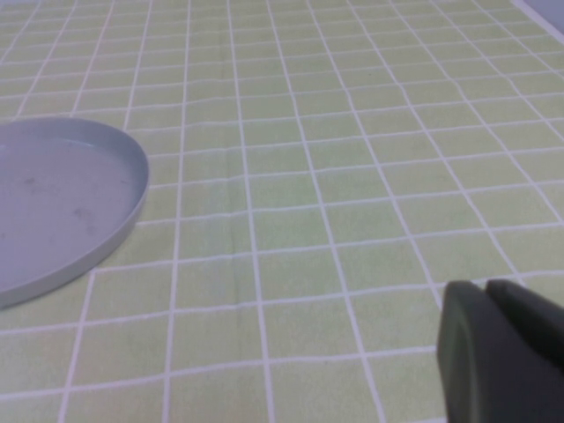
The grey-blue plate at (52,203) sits 38.3 centimeters from the camera.
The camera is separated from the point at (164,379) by 27.4 centimeters.
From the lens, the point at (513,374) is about 7.8 centimeters away.
